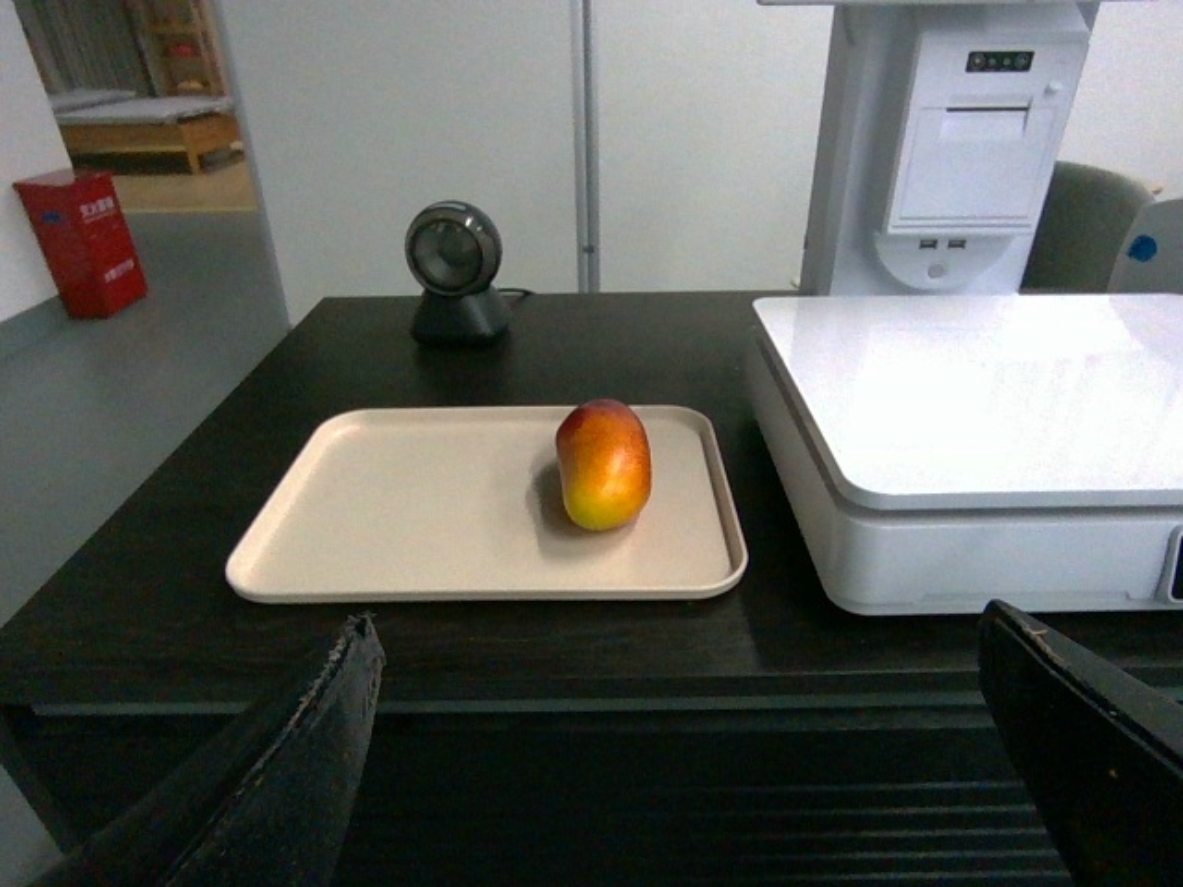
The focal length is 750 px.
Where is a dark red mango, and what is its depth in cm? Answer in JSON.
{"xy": [605, 462], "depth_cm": 44.7}
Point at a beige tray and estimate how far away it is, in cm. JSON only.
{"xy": [407, 510], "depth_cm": 49.0}
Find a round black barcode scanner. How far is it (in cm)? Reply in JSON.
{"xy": [459, 274], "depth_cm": 71.4}
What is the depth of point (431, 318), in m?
0.725
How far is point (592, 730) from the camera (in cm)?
37.8
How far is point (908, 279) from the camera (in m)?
0.645
